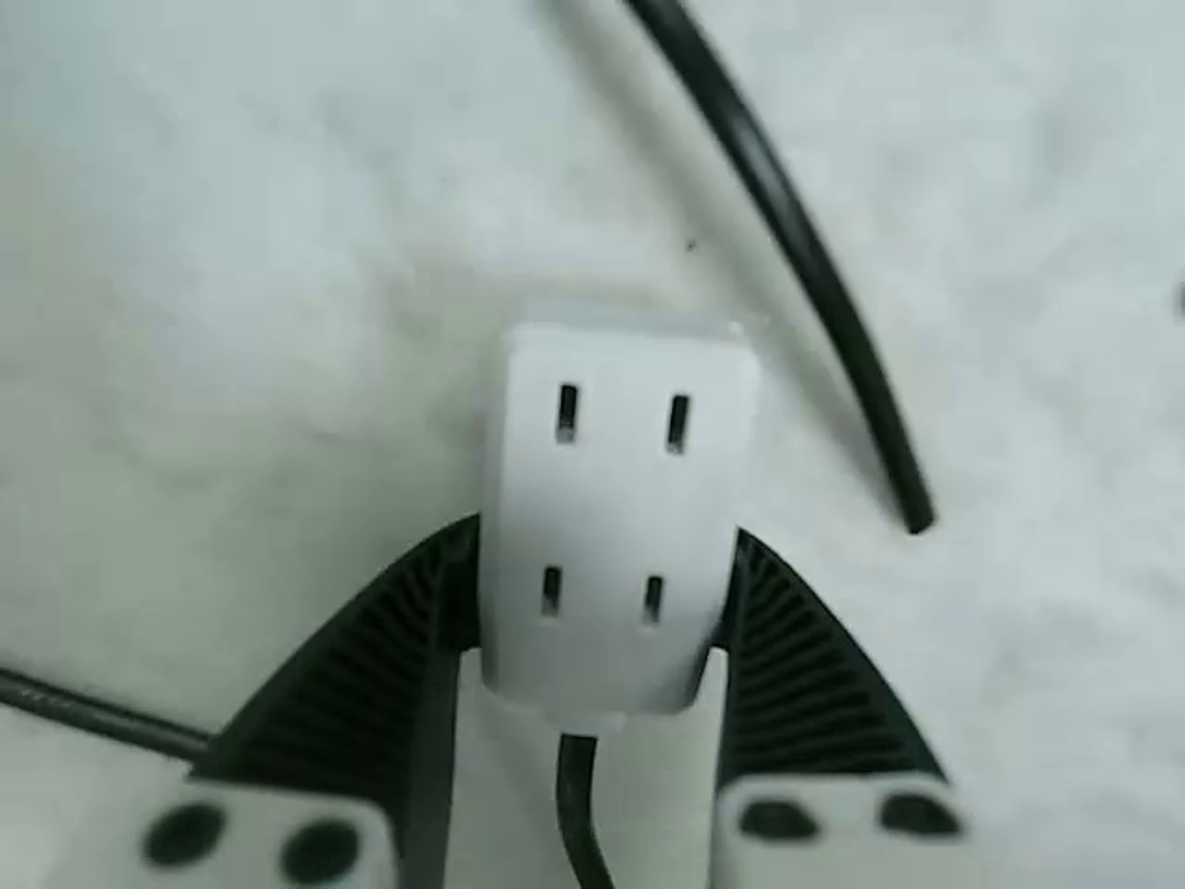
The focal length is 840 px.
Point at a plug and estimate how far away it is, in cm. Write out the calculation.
Location: (619, 434)
Opposite edges: (486, 502), (735, 540)
Apparent span = sqrt((735 - 486)^2 + (540 - 502)^2) = 252 px
Actual span: about 3.3 cm
Distance from the camera = focal length * actual span / apparent span = 840 * 3.3 / 252 = 11.0 cm
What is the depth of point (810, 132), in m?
0.129
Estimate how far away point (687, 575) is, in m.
0.113
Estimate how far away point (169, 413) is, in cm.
15.8
